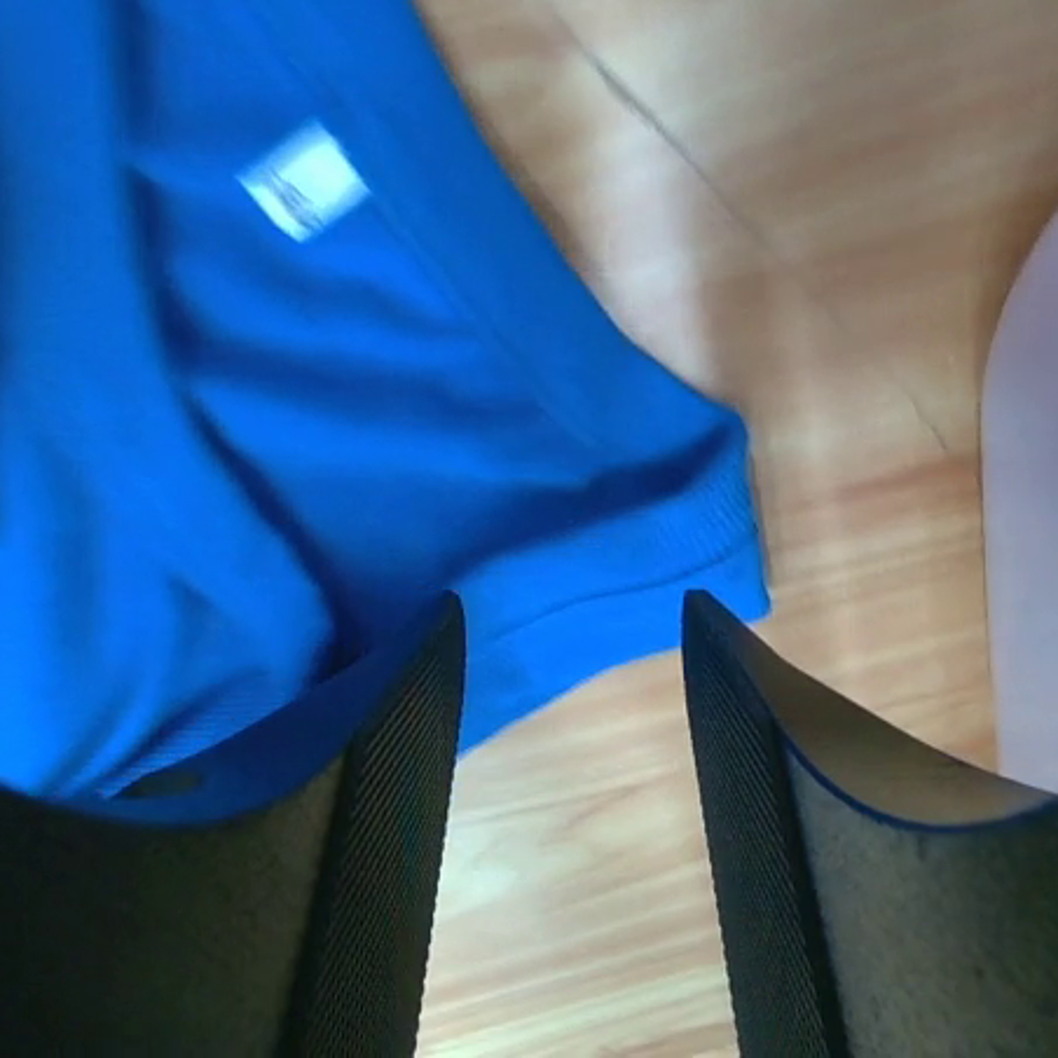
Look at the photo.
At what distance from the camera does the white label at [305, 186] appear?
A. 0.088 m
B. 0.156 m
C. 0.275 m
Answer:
B
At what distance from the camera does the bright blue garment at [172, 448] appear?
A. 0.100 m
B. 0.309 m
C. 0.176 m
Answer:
C
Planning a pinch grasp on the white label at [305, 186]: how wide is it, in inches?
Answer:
0.7 in.
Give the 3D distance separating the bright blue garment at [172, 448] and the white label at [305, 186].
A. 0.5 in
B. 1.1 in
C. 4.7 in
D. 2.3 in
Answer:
D
